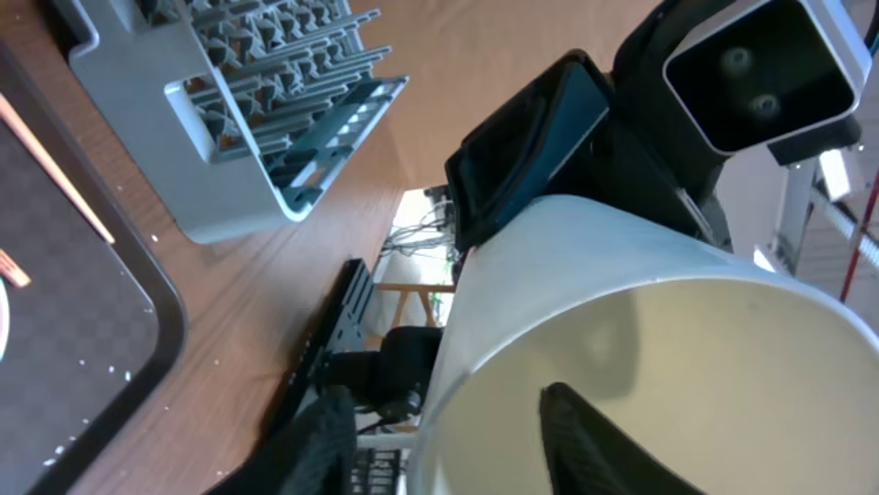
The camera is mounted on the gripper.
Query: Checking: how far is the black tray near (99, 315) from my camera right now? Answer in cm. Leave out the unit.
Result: 30.2
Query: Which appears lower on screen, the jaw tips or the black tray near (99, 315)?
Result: the jaw tips
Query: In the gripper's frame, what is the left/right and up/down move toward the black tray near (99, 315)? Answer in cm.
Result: left by 23.5, then down by 10.2
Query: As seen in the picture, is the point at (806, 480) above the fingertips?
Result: no
